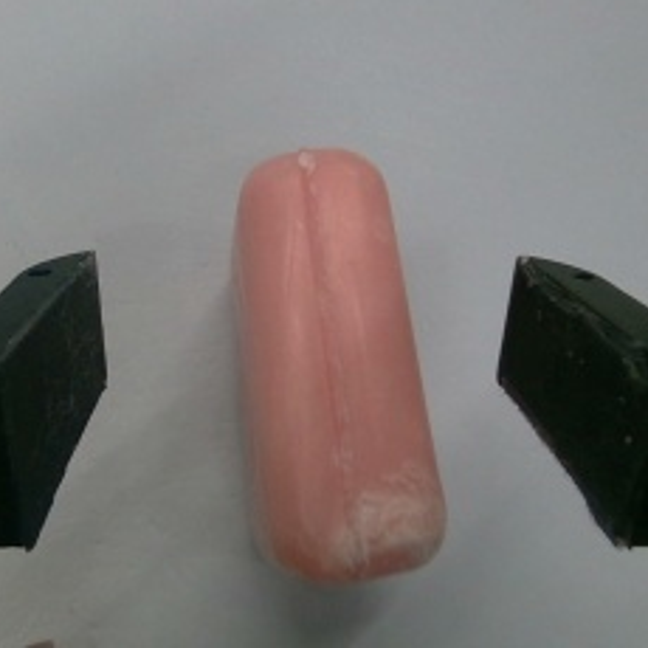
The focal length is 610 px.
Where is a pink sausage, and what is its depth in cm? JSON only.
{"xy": [350, 514], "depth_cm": 9.4}
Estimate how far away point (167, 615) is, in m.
0.135
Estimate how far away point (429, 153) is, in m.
0.182
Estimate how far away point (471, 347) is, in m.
0.162
